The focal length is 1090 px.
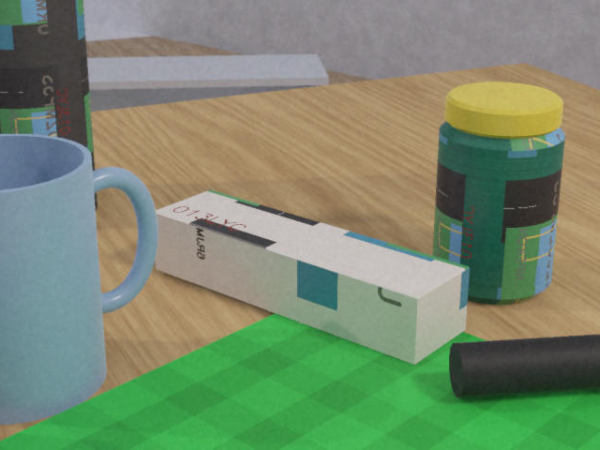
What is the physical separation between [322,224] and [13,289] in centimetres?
19.2

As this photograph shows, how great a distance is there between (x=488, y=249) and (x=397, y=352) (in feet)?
0.280

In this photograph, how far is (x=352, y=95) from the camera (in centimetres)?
99.6

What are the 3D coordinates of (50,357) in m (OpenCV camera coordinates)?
(-0.108, 0.057, 0.475)

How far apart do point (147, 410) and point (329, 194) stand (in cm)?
29.8

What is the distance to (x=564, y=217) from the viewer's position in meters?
0.712

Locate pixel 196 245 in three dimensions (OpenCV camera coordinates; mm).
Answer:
(-57, 11, 597)

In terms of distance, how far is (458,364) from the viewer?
485mm

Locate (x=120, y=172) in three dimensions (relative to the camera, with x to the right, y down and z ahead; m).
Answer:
(-0.084, -0.025, 0.514)

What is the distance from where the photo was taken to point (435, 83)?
103.6 centimetres

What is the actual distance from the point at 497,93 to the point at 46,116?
0.273 meters

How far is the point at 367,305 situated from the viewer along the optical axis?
53.0cm

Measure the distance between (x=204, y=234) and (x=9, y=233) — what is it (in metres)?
0.157

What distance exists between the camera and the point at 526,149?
552 mm

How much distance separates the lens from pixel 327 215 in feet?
2.344

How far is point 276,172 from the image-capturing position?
31.21 inches

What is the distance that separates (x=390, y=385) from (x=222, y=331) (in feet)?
0.332

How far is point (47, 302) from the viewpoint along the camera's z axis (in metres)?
0.466
